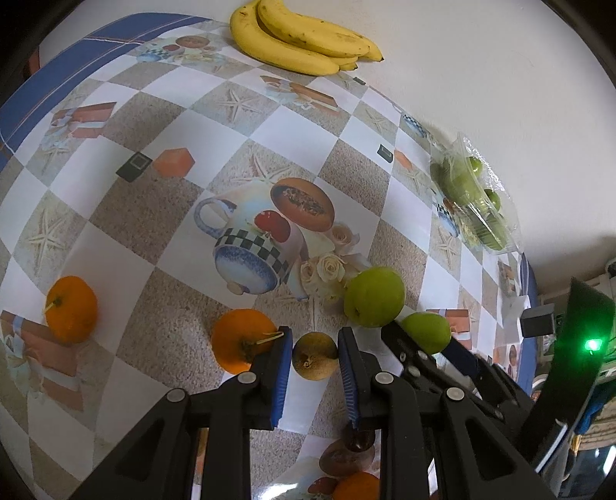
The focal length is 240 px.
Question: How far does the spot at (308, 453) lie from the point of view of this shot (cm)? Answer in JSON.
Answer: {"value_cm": 12.9}

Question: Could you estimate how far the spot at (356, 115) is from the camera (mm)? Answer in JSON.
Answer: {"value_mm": 237}

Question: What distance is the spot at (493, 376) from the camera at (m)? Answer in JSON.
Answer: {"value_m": 0.126}

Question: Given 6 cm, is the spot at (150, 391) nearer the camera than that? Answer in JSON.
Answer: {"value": false}

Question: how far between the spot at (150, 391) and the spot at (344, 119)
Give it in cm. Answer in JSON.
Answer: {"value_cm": 30.0}

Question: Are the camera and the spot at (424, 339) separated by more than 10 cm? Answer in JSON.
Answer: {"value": true}

